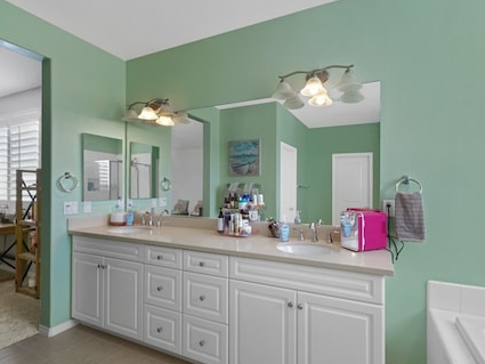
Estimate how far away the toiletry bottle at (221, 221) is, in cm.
216.0
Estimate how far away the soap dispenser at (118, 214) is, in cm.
259.0
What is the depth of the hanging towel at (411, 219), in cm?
158.1
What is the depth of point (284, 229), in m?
1.925
